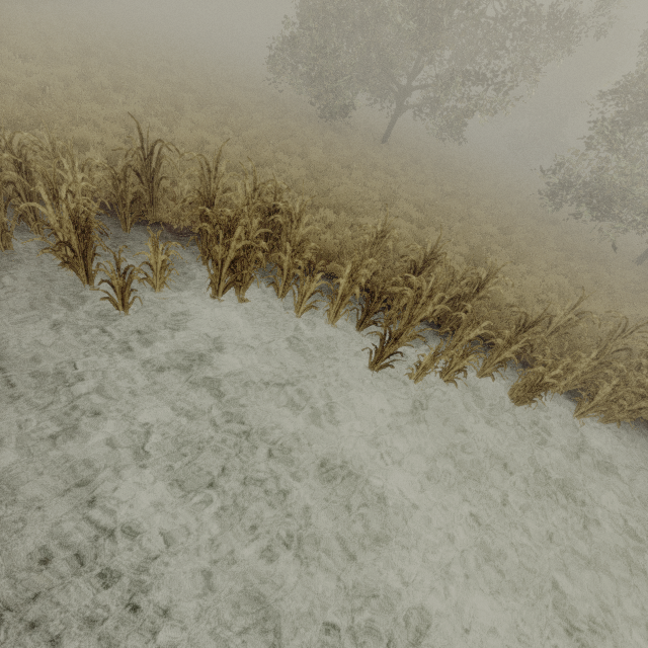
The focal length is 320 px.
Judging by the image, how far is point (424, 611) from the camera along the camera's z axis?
3668 mm

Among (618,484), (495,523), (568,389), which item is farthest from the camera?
(568,389)

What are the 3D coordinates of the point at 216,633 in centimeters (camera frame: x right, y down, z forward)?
(-100, 286, 299)

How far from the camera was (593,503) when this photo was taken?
543 centimetres

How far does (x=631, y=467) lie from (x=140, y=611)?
8.28 meters

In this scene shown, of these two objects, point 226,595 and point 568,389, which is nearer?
point 226,595

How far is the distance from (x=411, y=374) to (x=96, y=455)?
4.71m

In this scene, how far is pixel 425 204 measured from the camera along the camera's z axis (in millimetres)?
14203

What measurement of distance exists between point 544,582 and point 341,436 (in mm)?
3220

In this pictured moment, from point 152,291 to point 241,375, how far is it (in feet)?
7.64

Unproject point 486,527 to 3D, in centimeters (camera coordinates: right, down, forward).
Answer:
(231, 289, 461)

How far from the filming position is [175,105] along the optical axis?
13383 mm

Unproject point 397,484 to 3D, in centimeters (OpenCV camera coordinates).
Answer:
(105, 230, 464)

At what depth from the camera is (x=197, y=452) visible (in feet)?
13.4

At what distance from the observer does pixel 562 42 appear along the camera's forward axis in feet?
53.1

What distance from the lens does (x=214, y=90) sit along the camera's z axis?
17531 millimetres

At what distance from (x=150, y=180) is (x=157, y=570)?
6.65 m

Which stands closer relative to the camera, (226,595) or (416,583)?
(226,595)

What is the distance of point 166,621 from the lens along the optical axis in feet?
9.64

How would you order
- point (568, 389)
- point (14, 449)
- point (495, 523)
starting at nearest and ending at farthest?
point (14, 449)
point (495, 523)
point (568, 389)

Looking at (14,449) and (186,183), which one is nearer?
(14,449)

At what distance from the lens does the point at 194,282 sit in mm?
6250

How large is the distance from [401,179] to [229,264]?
12667 mm
